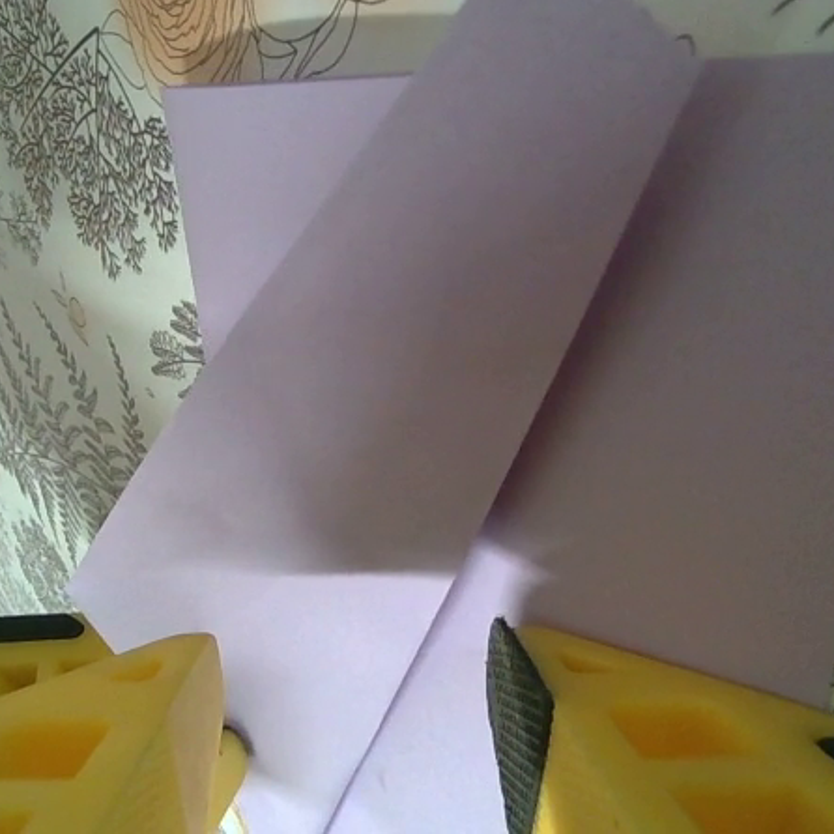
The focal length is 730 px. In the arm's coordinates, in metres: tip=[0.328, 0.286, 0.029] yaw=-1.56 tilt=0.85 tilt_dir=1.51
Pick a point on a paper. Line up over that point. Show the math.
Paper: pixel (301, 515)
Where the gripper would land: (429, 616)
Gap right in the picture ≈ -0.016 m
Gap up in the picture ≈ 0.013 m
Picture right, in the arm's axes = (cos(yaw), sin(yaw)) = (cos(-1.56), sin(-1.56)) = (0.011, -1.000)
Picture up, in the arm's axes = (-sin(yaw), cos(yaw)) = (1.000, 0.011)
Move = gap right × picture right + gap up × picture up = -0.016 × (0.011, -1.000) + 0.013 × (1.000, 0.011) = (0.013, 0.016) m
Goal = tip + move = (0.328, 0.286) + (0.013, 0.016) = (0.341, 0.302) m
Distance to move = √(0.013² + 0.016²) = 0.021 m
Already lined up (within 0.02 m)? 0.021 ≥ 0.02, so no
